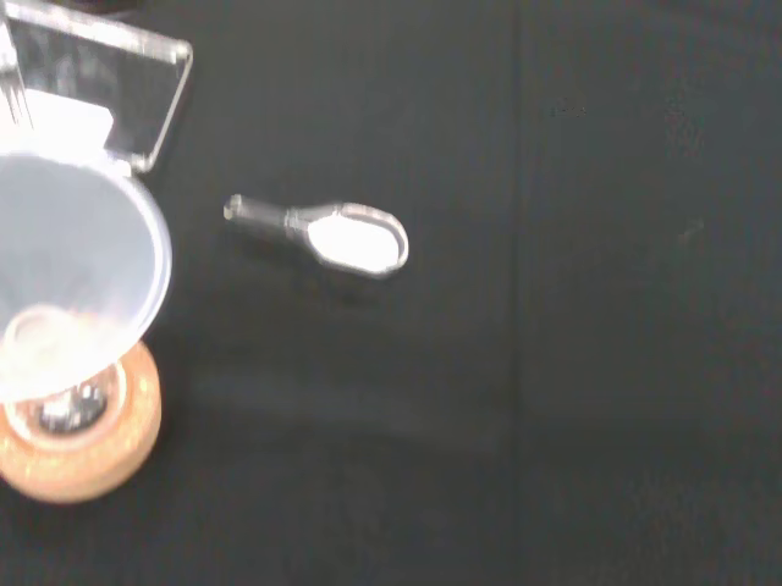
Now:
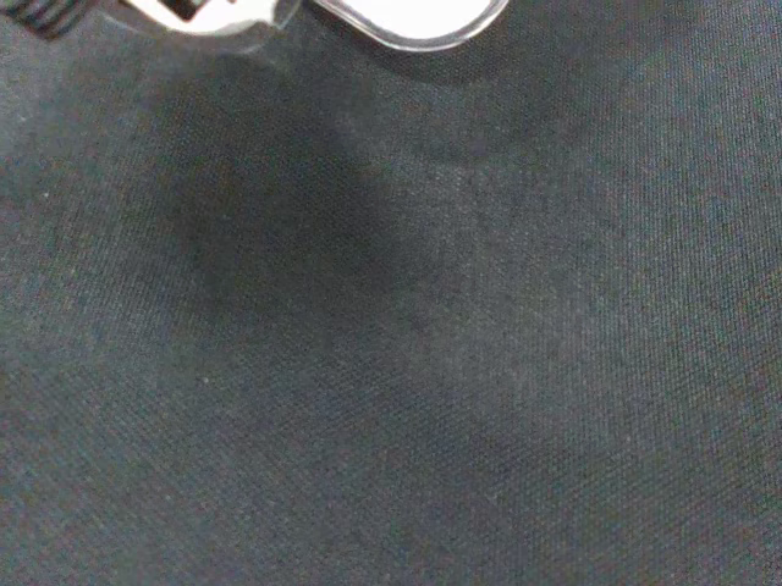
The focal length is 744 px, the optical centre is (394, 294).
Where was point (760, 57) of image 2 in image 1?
[472, 306]
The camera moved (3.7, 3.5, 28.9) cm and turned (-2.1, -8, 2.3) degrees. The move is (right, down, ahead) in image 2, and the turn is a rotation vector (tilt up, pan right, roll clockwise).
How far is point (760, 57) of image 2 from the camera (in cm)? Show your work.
Same point in image 1: (472, 306)
Lens distortion: small
Corrected for the turn = (472, 306) rotated by (2.1, 8, -2.3) degrees = (579, 273)
Parallax in y = 273 - 57 = 216 px
Pixels from centre = 273 - 294 = -21 px
Depth = (focal length * move down - pixels from centre * move ahead) / parallax = (744 * 3.5 - (-21) * 28.9) / 216 = (2604 - (-606.9)) / 216 = 3210.9 / 216 = 14.9 cm
